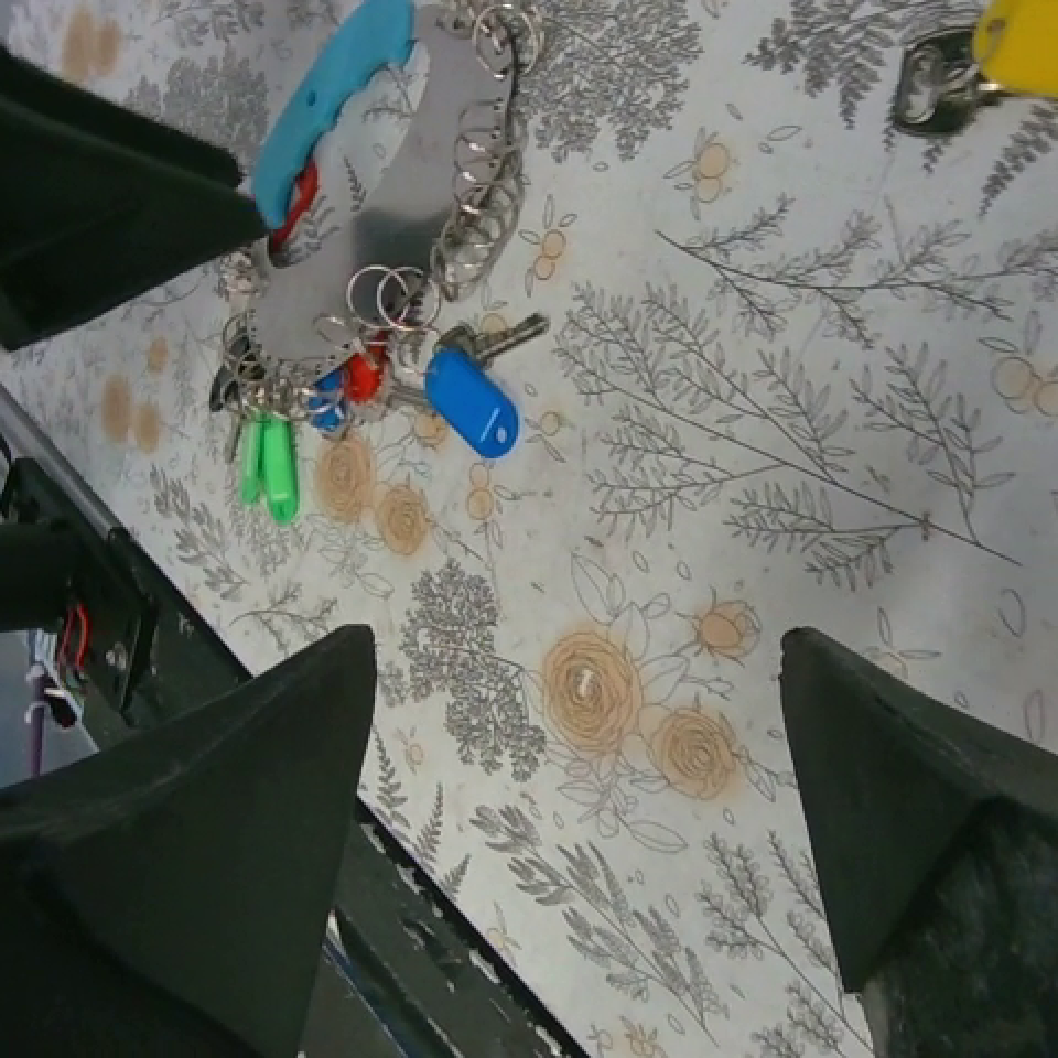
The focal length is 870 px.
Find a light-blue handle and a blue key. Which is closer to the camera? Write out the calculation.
Light-blue handle: pixel (369, 42), depth ≈ 33.3 cm
Blue key: pixel (463, 395), depth ≈ 29.9 cm
Compare the depths: 29.9 < 33.3
Closer to the camera: blue key
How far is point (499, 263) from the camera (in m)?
0.296
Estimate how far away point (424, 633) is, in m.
0.324
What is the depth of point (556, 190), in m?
0.279
